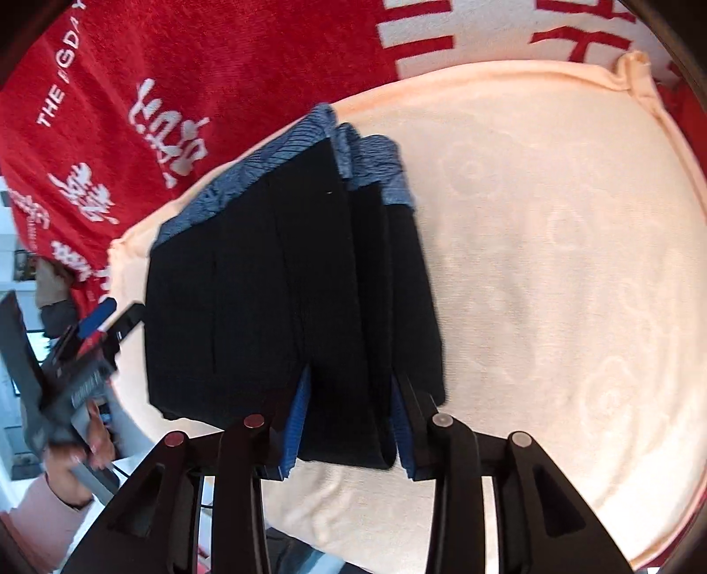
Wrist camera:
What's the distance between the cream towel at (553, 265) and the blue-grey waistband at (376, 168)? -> ~0.117 meters
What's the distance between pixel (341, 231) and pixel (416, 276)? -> ~0.043 meters
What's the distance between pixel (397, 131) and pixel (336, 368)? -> ~0.181 meters
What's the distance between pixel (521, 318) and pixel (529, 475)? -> ~0.105 meters
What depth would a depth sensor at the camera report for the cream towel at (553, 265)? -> Estimated at 0.124 meters.
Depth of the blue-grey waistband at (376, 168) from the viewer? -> Depth: 0.137 meters.
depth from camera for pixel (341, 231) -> The camera is 0.122 meters from pixel (341, 231).
